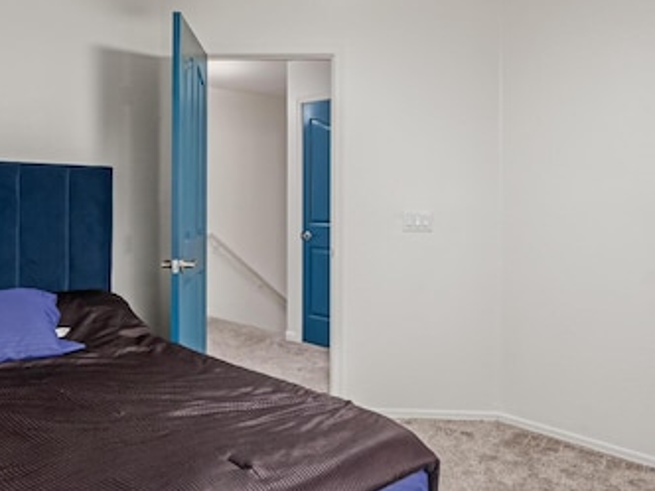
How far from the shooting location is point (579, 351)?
3217 millimetres

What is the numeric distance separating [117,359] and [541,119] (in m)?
2.41

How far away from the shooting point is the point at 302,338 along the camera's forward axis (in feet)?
17.0

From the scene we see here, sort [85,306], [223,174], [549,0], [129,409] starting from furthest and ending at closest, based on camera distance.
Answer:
[223,174]
[549,0]
[85,306]
[129,409]

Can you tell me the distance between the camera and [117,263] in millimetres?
3211

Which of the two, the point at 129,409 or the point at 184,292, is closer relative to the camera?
the point at 129,409

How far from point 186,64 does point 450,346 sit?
6.77 ft

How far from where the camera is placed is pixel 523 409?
3.44 metres

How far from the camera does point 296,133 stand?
502 cm

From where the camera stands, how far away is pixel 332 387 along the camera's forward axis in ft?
11.6

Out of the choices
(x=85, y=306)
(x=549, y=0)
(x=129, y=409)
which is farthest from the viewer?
(x=549, y=0)

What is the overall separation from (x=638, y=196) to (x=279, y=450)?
2.27 metres

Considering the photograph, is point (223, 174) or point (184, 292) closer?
point (184, 292)

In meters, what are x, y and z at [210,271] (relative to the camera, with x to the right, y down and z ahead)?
(-1.22, 0.26, 6.25)

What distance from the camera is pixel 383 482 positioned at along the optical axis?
1.55 metres

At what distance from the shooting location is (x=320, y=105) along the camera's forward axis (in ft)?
16.1

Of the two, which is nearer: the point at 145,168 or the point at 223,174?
the point at 145,168

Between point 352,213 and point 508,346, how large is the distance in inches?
43.7

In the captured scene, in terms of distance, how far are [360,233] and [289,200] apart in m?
1.81

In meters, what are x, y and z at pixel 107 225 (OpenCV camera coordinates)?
(-1.10, -0.10, 2.99)

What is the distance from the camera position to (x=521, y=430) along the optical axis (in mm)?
3383

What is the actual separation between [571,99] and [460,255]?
97 cm

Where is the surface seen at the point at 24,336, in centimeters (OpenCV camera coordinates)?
(-111, 33, 219)
